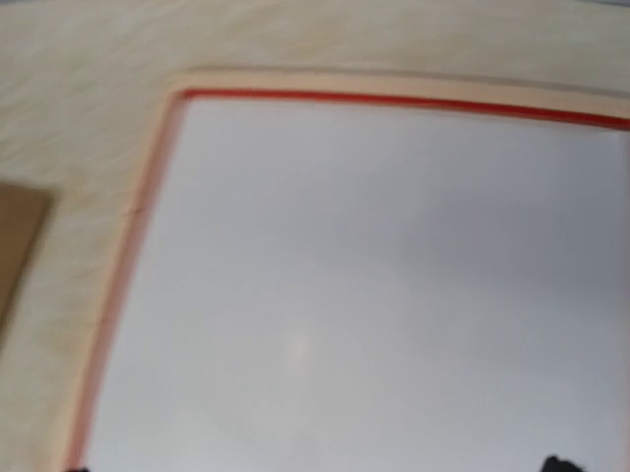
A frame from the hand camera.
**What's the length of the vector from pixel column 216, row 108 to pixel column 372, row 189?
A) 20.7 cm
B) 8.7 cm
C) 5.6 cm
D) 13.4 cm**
D

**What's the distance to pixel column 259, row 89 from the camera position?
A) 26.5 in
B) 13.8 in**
B

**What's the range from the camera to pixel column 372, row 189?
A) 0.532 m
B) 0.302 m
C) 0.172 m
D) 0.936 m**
B

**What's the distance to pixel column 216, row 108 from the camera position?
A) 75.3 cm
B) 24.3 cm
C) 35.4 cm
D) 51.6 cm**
C

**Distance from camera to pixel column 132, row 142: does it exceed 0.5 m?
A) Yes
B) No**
B

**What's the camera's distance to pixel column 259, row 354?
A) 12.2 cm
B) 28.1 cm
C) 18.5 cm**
B

